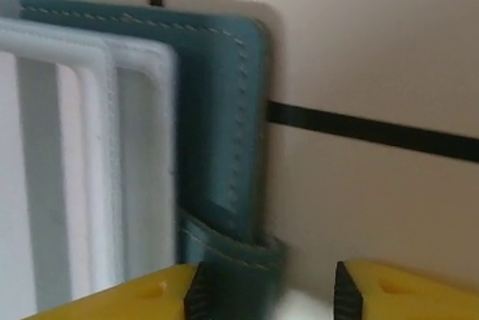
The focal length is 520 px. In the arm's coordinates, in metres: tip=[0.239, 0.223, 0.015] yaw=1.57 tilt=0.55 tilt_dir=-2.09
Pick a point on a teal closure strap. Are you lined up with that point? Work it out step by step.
Teal closure strap: pixel (235, 276)
Going straight down, the gripper lands at: (272, 289)
Gap right in the picture: about -0.005 m
Gap up in the picture: about 0.003 m
Picture right, in the arm's axes = (cos(yaw), sin(yaw)) = (cos(1.57), sin(1.57)) = (0.001, 1.000)
Picture up, in the arm's axes = (-sin(yaw), cos(yaw)) = (-1.000, 0.001)
Move = gap right * picture right + gap up * picture up = -0.005 * (0.001, 1.000) + 0.003 * (-1.000, 0.001) = (-0.003, -0.005) m
Target = tip + move = (0.239, 0.223) + (-0.003, -0.005) = (0.236, 0.218) m
Distance to move = sqrt((-0.003)^2 + (-0.005)^2) = 0.006 m
Lined up (within 0.02 m)? 0.006 < 0.02, so yes
